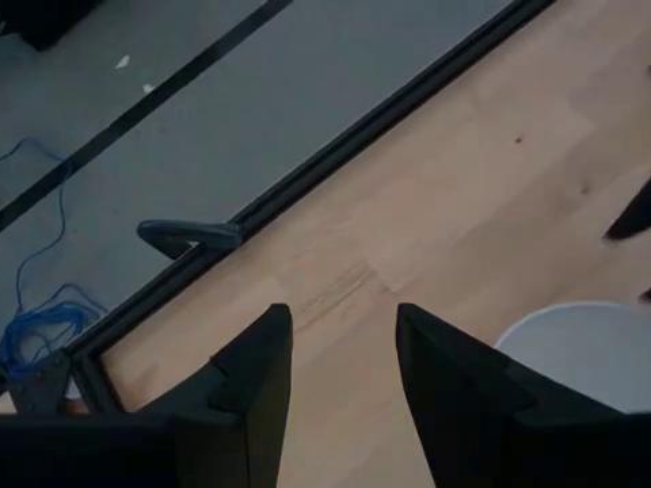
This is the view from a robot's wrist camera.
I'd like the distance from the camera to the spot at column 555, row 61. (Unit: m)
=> 0.430 m.
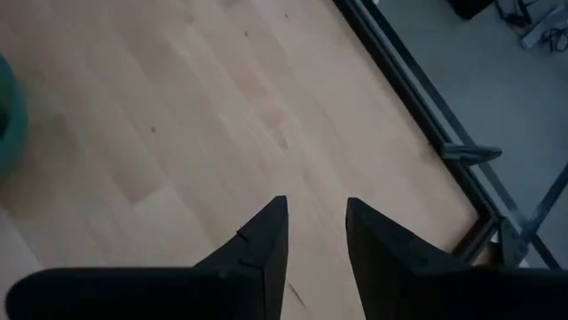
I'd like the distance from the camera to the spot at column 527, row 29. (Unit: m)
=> 2.046 m.
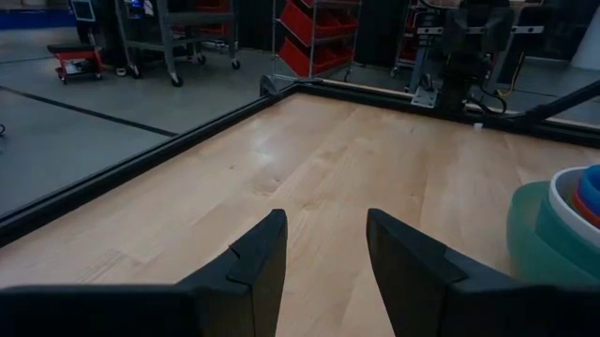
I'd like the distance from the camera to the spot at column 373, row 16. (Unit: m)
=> 3.959 m.
